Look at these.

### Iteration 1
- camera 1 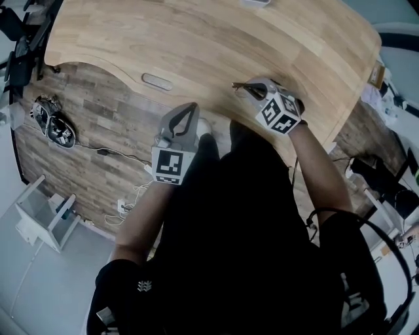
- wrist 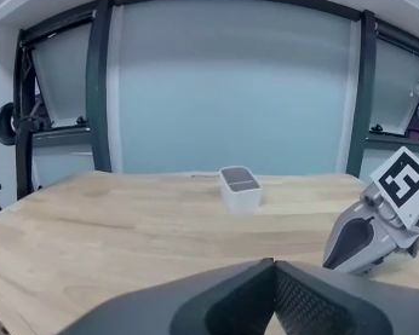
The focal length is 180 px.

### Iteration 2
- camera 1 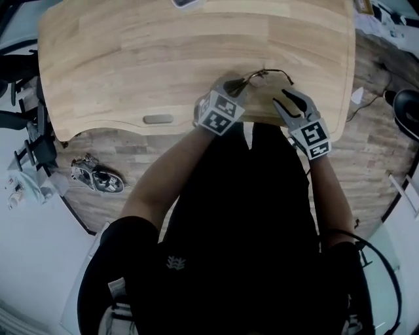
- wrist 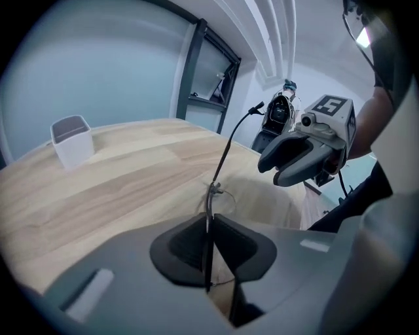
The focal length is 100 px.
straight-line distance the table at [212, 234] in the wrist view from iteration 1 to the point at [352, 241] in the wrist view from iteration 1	0.29 metres.
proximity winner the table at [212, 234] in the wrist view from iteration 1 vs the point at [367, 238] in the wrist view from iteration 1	The point at [367, 238] in the wrist view from iteration 1.
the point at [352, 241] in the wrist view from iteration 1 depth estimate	0.20 metres.
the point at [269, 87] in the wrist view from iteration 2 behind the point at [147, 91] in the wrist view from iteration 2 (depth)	1.14 metres.
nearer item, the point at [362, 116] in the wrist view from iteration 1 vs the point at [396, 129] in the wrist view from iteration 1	The point at [362, 116] in the wrist view from iteration 1.
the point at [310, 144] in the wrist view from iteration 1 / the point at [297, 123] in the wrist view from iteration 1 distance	0.18 metres.
